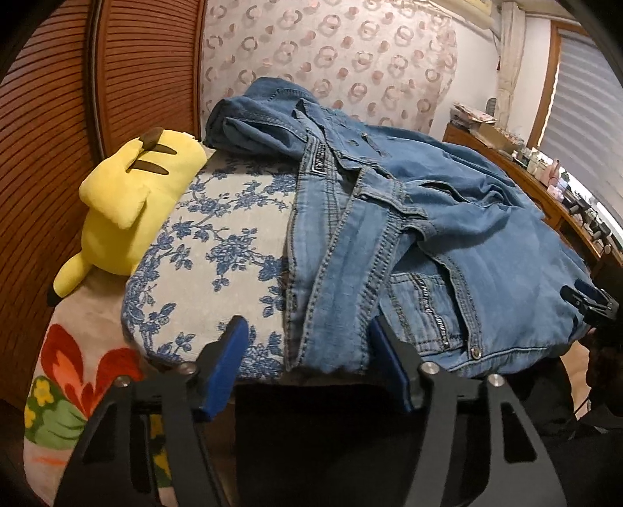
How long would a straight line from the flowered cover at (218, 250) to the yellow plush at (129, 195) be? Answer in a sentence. That's roughly 30 cm.
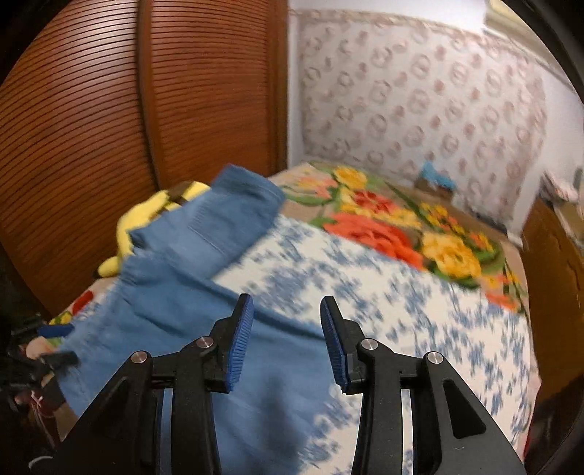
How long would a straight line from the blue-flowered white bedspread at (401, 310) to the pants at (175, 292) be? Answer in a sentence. That's roughly 29 cm.
